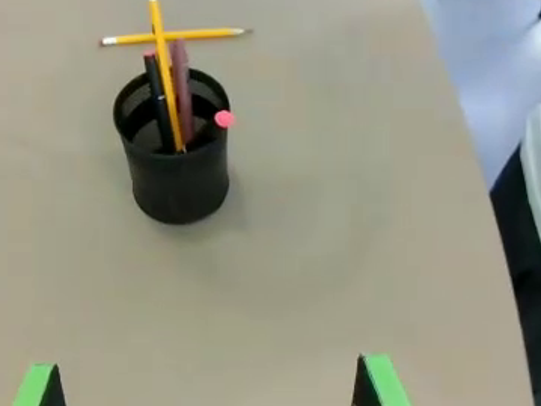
Looking through the camera, point <94, 204> is about 44.4 cm away.
The camera is separated from point <403, 38> by 57.6 cm.
Along the camera's viewing axis, point <514, 74> is 192.7 cm out.
The picture puts point <299, 9> at a depth of 58.4 cm.
In this photo, of point <86, 385> and point <70, 33>, the more distant one is point <70, 33>.
Point <442, 147> appears at a camera distance of 50.5 cm.
